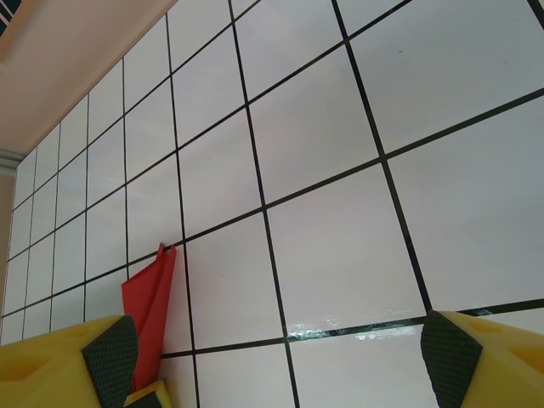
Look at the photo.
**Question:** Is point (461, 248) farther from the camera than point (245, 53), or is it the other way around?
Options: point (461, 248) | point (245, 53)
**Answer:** point (245, 53)

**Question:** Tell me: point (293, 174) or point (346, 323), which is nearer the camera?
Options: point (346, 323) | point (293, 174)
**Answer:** point (346, 323)

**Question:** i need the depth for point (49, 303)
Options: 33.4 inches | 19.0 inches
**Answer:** 19.0 inches

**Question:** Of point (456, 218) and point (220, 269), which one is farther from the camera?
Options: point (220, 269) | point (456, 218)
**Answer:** point (220, 269)

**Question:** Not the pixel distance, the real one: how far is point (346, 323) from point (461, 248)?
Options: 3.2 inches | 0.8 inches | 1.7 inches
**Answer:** 3.2 inches

